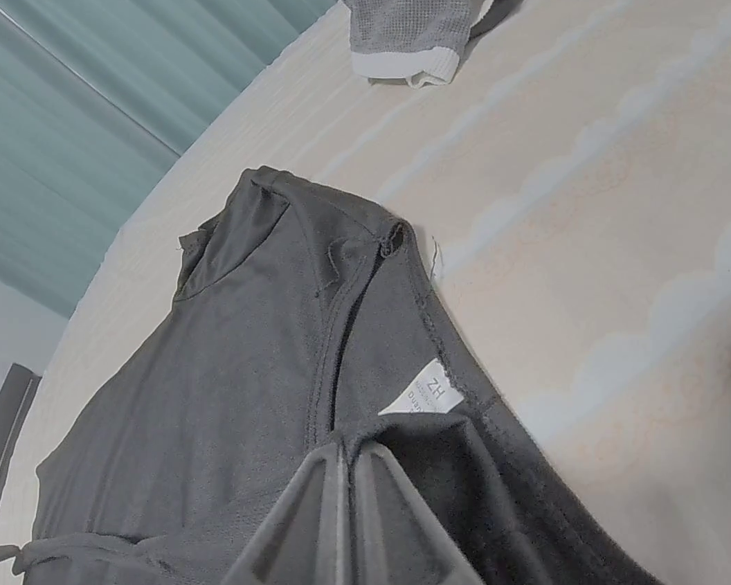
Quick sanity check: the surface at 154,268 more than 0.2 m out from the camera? Yes
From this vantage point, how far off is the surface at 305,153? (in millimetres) About 326 mm
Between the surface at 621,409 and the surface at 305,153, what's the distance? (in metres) About 0.319 m
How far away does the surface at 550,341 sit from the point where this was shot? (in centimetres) About 11.1 cm
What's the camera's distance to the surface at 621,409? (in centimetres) About 8.8 cm
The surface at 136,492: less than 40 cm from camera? Yes
